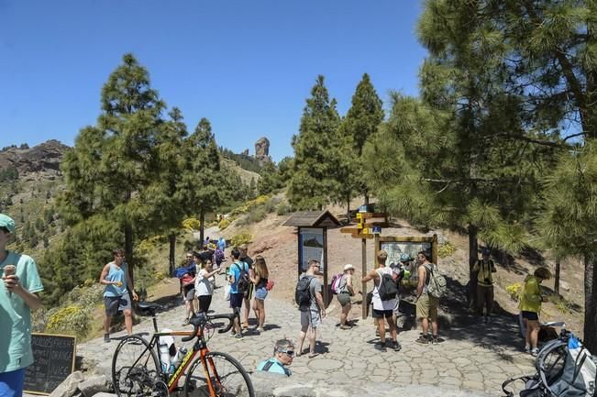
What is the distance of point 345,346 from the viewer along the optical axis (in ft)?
25.6

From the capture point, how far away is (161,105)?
11961 millimetres

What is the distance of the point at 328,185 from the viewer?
24.9m

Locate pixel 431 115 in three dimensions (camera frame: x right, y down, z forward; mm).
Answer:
(2324, -1458, 7246)

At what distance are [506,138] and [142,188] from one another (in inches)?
361

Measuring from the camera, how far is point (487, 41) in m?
6.16

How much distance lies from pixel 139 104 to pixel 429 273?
29.5ft

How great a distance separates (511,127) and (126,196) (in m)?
9.76

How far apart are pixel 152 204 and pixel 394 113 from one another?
6.98 m

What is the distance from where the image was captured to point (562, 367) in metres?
4.09

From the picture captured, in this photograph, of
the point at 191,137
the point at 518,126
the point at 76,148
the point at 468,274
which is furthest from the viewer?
the point at 191,137

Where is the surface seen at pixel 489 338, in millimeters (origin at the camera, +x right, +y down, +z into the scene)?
(3799, 2794, 8258)

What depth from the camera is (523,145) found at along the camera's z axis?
7285mm

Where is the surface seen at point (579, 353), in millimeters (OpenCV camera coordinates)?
(2652, 1464, 3918)

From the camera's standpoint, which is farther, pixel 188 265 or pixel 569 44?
pixel 188 265

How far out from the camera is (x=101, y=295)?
51.4 ft

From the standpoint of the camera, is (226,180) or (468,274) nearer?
(468,274)

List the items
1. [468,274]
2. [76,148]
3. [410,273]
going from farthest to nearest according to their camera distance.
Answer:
1. [468,274]
2. [76,148]
3. [410,273]

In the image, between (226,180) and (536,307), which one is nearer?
(536,307)

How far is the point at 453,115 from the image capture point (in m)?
7.23

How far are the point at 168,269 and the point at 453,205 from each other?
2187cm

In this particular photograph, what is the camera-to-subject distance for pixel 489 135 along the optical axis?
7.07m

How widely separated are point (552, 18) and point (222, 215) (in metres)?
45.3
